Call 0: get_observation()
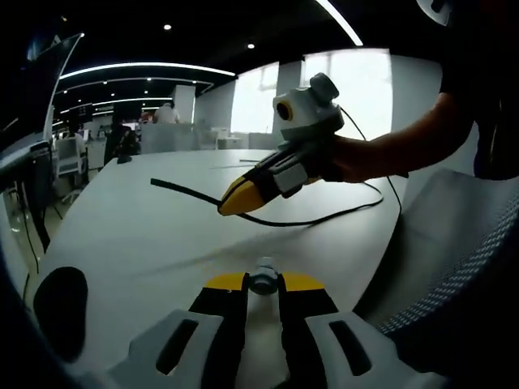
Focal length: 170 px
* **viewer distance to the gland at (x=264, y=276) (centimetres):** 11.5
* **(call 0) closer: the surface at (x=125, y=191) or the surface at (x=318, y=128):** surface at (x=318, y=128)
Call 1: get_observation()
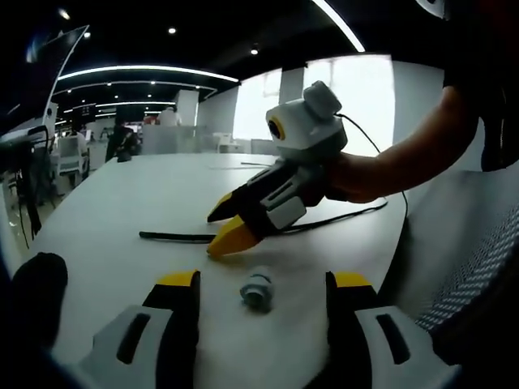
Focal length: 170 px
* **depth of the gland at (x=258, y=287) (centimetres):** 10.5
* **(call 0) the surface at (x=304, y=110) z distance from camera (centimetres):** 16.1
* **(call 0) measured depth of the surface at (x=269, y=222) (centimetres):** 26.6
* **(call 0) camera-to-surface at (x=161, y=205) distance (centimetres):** 28.7
